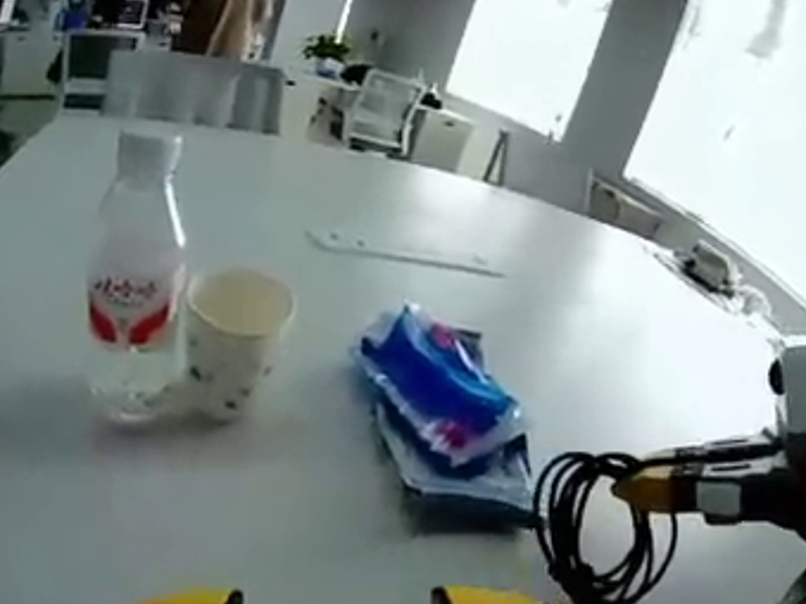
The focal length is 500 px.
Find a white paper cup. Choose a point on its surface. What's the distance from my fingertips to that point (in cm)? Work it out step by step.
Where the fingertips would meet: at (327, 564), depth ~ 12.4 cm
White paper cup: at (241, 310), depth ~ 32.6 cm
Forward = object depth - fingertip depth = 32.6 - 12.4 = 20.2 cm
Right of the fingertips ~ -6.1 cm
Down from the fingertips ~ -9.1 cm
Straight-line distance = sqrt(forward**2 + right**2 + down**2) = sqrt(20.2**2 + (-6.1)**2 + (-9.1)**2) = 23.0 cm
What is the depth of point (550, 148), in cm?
309.9
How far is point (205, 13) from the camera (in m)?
2.10
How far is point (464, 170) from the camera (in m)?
3.78
